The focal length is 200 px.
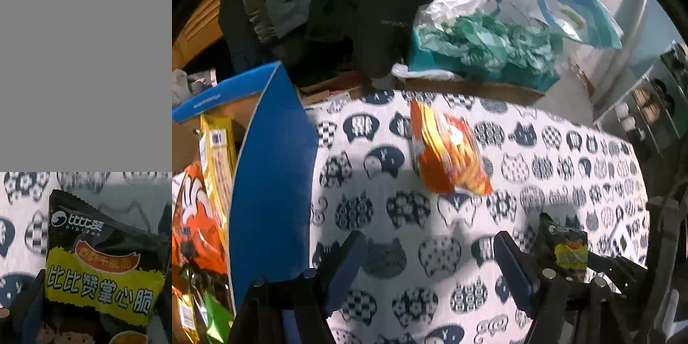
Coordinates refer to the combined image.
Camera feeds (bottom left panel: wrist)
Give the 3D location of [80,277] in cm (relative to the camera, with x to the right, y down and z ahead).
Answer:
(-0.3, 1.0, 10.2)

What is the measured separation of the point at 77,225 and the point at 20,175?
83mm

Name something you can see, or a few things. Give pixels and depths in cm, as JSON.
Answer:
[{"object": "black pack", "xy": [104, 275], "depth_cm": 10.0}]

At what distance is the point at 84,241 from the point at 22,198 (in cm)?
7.7

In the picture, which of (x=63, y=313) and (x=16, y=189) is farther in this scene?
(x=16, y=189)

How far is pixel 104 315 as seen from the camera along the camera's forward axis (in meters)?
0.097

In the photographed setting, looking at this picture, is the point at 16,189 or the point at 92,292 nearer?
the point at 92,292

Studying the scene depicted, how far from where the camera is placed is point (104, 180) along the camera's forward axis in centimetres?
14.1

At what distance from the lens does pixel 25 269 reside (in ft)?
0.484

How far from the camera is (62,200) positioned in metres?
0.118

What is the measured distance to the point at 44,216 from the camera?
147 millimetres

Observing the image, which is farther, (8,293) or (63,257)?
(8,293)

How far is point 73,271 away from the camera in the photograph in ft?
0.337

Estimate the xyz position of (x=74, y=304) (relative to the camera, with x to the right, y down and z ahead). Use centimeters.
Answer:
(-0.6, 2.4, 10.0)

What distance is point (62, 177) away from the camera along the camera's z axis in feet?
0.478

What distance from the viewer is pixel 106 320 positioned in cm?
9.7

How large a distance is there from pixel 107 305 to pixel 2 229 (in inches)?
4.09

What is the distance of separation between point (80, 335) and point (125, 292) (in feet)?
0.104
